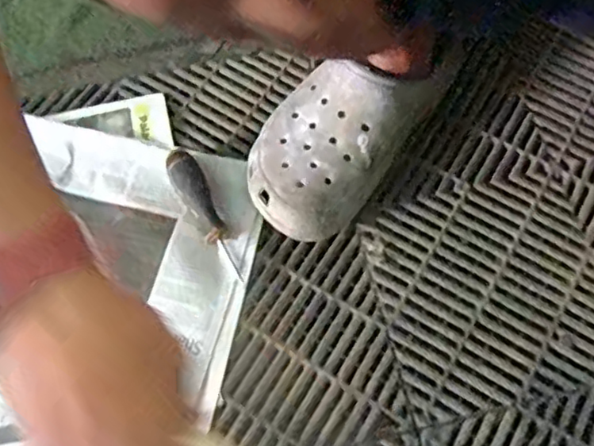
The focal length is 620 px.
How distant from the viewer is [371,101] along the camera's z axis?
54.6 cm

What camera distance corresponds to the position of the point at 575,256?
56.8 cm

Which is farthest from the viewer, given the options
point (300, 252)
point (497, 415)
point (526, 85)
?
point (526, 85)

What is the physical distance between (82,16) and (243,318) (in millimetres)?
408

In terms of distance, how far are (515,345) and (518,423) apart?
65 millimetres

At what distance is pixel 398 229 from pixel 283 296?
126 millimetres

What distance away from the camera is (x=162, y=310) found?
54.3 centimetres

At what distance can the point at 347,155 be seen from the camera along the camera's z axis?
0.550 meters

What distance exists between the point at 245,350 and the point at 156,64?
321 millimetres

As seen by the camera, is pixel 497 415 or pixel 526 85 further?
pixel 526 85

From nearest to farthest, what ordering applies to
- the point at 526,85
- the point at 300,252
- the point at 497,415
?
the point at 497,415 < the point at 300,252 < the point at 526,85

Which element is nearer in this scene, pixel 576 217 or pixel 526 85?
pixel 576 217

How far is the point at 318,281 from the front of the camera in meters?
0.567

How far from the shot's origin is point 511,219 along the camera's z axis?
58.3 centimetres

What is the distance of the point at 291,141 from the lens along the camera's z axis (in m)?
0.570

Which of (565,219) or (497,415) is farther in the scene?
(565,219)

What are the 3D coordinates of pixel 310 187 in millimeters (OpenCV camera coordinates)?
(12, -31, 544)

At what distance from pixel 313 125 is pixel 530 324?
10.28 inches

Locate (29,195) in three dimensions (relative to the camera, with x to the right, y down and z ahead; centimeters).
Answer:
(-11.3, -1.2, 26.1)

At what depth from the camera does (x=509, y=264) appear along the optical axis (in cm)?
56.5

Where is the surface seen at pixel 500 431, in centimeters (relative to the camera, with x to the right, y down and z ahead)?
(16.7, 17.1, 50.8)

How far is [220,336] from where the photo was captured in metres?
0.541

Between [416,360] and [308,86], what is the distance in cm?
27.4
